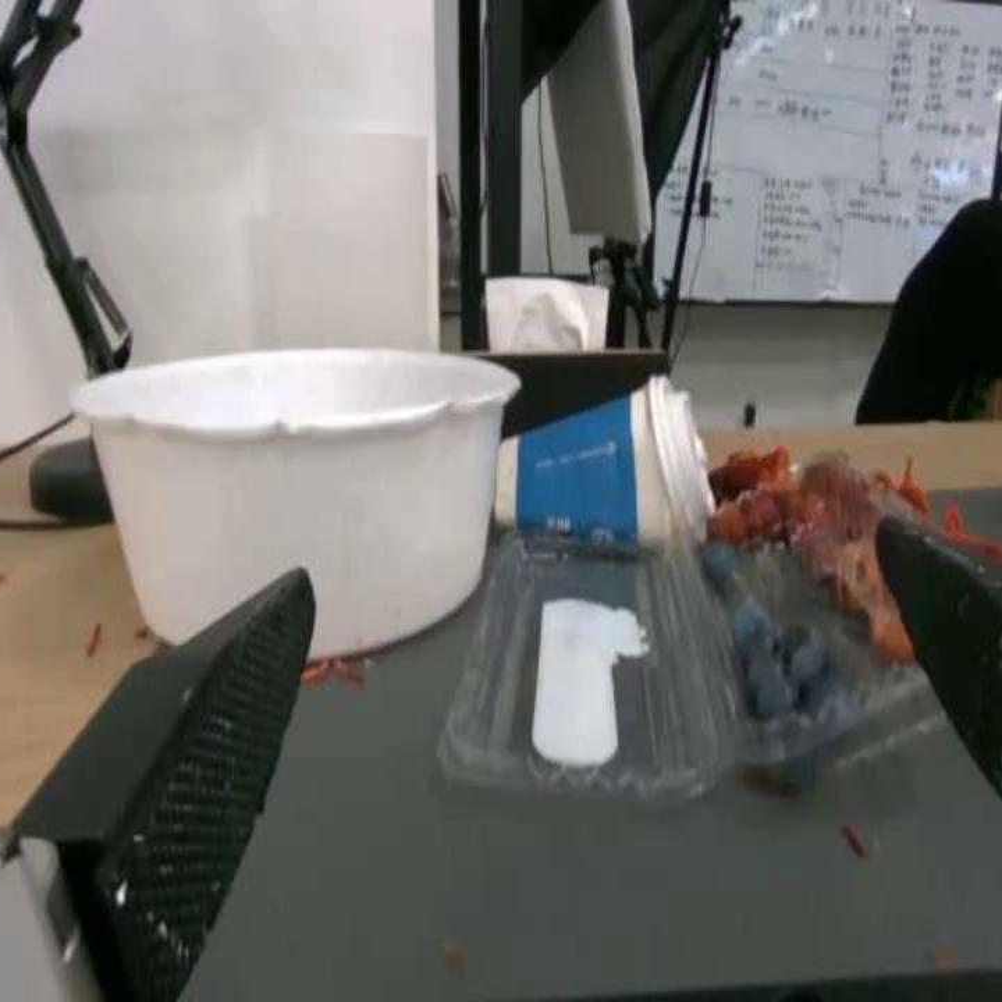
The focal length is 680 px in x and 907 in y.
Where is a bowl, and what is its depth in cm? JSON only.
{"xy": [284, 472], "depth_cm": 28.0}
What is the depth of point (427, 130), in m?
0.694
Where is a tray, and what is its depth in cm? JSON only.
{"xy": [589, 682], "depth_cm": 30.7}
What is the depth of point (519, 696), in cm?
29.6
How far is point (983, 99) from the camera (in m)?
2.685
